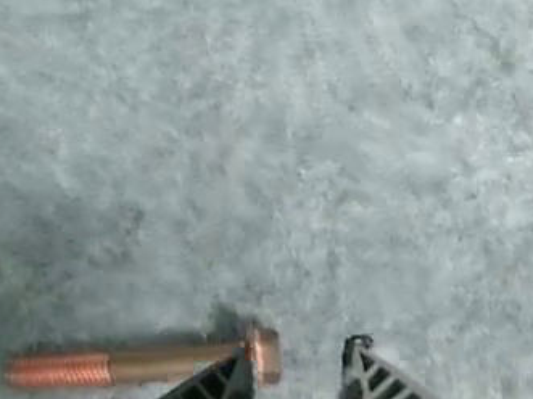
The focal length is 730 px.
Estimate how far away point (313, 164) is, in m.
0.233
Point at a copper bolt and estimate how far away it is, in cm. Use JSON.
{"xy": [152, 362], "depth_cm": 20.3}
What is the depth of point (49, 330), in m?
0.208
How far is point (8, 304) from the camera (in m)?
0.209
